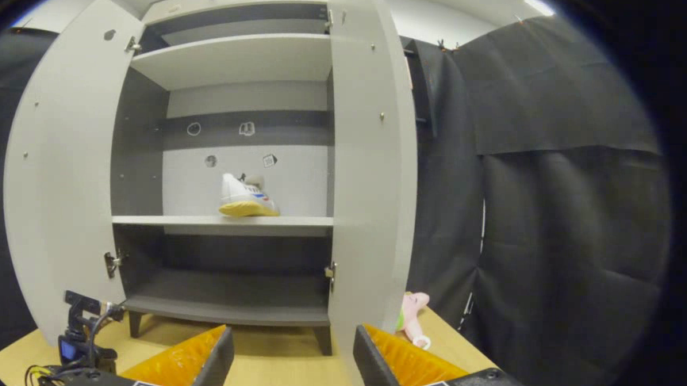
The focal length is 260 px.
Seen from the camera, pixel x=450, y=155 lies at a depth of 1078 millimetres.
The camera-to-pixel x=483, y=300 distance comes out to 997 millimetres.
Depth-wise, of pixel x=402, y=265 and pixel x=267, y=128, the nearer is pixel x=402, y=265.
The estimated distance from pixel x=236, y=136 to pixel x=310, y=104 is 235 millimetres.
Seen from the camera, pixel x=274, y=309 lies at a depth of 425 millimetres.
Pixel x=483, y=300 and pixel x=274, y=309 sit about 1055 millimetres from each other.
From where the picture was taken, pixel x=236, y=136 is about 658 millimetres away.
